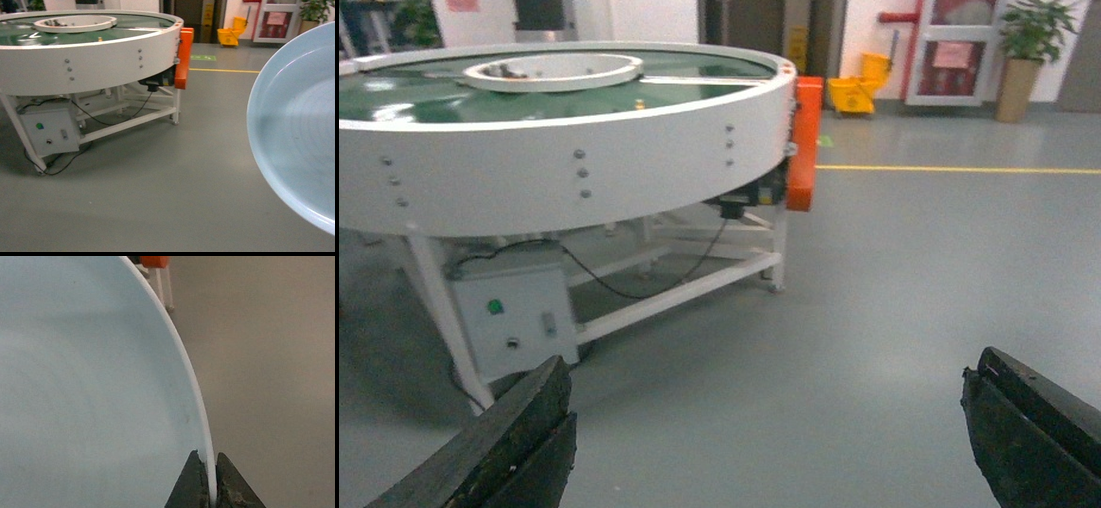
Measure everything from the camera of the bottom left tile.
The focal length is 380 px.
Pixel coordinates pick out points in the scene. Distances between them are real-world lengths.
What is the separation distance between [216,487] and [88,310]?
0.07 meters

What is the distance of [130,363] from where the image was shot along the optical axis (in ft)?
0.39

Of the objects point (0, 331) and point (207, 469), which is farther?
point (0, 331)

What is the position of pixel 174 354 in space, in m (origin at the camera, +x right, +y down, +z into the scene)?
(0.002, -0.007, 0.094)

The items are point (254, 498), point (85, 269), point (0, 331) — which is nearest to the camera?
point (254, 498)

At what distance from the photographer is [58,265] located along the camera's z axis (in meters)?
0.12

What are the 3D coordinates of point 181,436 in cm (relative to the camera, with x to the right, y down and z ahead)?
(0.4, 1.5, 10.1)

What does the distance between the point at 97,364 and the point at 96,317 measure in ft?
0.05

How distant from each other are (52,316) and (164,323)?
0.178ft

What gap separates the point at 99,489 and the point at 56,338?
0.05 meters

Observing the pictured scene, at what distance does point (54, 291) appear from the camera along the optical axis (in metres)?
0.13

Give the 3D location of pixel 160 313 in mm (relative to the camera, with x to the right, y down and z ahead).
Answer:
(-2, -17, 92)

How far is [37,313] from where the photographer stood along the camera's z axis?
0.13 metres

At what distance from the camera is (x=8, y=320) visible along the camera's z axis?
0.14 meters

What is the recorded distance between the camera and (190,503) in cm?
7.8

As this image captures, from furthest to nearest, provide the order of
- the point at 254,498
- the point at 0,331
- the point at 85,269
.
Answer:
1. the point at 0,331
2. the point at 85,269
3. the point at 254,498

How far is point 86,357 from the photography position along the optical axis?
0.13 m

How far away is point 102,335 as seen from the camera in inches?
4.80

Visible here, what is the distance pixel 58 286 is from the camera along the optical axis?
0.413 ft

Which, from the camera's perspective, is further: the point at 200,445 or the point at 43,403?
the point at 43,403

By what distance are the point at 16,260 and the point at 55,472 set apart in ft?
0.24

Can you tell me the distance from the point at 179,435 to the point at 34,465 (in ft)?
0.19

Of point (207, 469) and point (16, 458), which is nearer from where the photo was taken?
point (207, 469)
